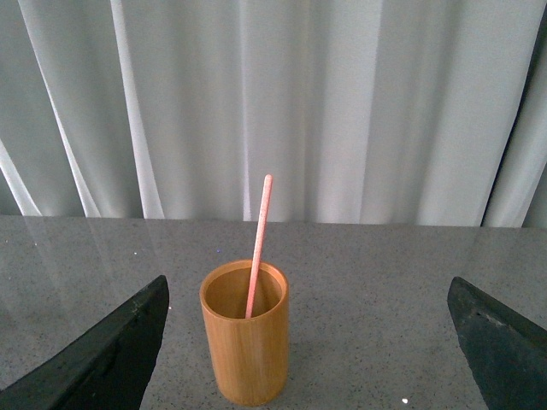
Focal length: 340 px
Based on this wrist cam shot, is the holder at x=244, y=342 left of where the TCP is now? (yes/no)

yes

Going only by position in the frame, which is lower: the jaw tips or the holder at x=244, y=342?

the holder at x=244, y=342

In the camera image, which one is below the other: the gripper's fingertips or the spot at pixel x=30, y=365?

the spot at pixel x=30, y=365

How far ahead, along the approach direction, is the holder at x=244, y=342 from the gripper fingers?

approx. 0.122 metres

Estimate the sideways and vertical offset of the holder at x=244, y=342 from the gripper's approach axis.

left: 0.033 metres / down: 0.178 metres

